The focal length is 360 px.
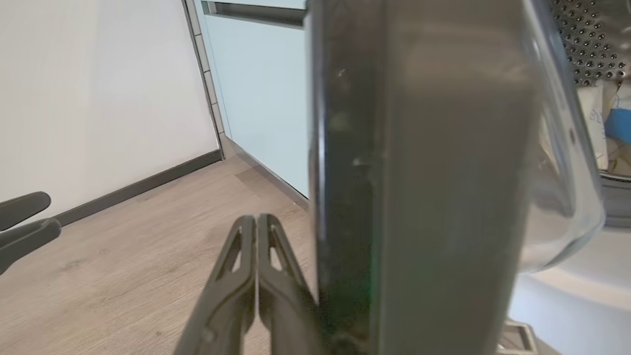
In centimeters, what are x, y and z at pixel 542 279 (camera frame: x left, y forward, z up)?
(-26.5, 45.5, -12.1)

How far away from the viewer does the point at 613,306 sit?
400 millimetres

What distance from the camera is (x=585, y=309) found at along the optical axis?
0.42 metres

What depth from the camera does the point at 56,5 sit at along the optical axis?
0.81 meters

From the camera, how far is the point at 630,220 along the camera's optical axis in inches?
14.82

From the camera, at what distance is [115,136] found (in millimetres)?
1006

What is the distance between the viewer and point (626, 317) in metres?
0.39

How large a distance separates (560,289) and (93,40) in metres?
1.11

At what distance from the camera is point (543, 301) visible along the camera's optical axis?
0.47m

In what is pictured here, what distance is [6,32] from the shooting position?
0.77 metres

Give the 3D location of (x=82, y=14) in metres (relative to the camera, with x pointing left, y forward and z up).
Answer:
(0.613, 0.846, 0.434)

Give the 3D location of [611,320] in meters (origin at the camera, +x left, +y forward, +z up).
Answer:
(-0.307, 0.404, -0.149)

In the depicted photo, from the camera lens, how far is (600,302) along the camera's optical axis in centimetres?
41.0
